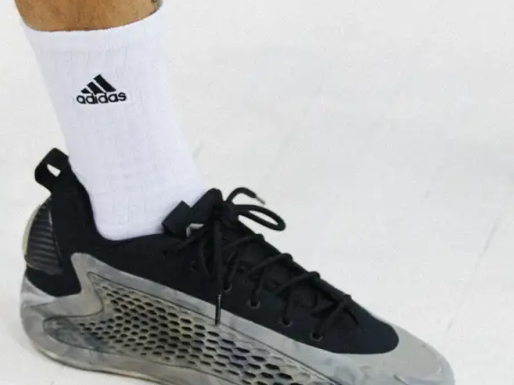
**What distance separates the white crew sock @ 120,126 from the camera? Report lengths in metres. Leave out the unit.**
1.85

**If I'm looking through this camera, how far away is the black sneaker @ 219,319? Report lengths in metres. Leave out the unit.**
1.87

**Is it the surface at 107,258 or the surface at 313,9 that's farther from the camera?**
surface at 313,9

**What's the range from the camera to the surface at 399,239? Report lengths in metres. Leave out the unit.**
2.04

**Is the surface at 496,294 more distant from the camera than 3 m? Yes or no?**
no

